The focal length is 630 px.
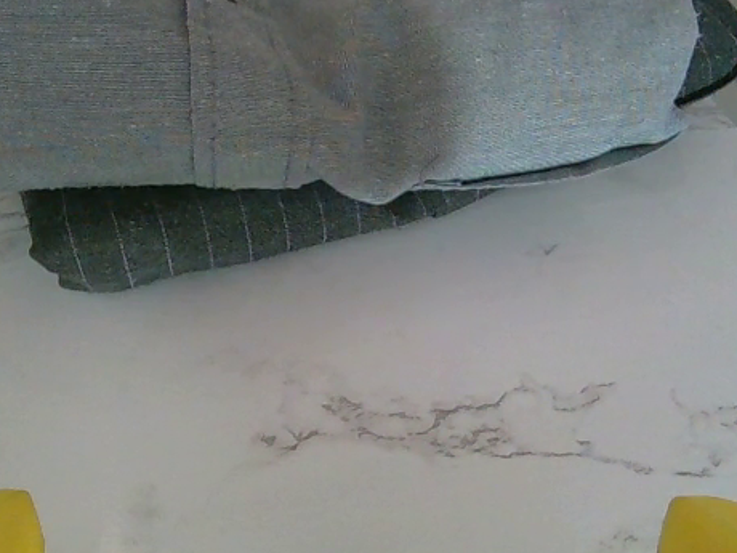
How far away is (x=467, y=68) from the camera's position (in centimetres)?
16.7

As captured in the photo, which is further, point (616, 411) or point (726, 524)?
point (616, 411)

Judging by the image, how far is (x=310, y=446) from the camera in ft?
0.525

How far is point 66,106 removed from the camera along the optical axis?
140mm

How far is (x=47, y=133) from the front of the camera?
14.3cm

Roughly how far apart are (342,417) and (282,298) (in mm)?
43

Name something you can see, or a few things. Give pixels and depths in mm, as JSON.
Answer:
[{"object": "medium grey shirt", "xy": [316, 39], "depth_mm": 164}, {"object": "darker charcoal shirt", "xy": [202, 239], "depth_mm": 178}]

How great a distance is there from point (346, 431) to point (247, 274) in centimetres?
6.0

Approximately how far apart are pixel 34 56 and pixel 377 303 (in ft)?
0.358

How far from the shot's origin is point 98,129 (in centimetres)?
14.5

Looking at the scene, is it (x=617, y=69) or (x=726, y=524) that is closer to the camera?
(x=726, y=524)

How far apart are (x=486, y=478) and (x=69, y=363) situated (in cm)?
11.6

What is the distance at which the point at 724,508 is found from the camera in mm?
85

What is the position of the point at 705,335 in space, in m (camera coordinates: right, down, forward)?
(0.101, 0.018, 0.190)

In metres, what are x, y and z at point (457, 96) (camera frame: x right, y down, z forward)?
(0.023, -0.047, 0.167)

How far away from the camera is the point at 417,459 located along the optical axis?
0.160 m

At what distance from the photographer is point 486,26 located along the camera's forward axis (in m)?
0.170

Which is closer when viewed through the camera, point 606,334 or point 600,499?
point 600,499
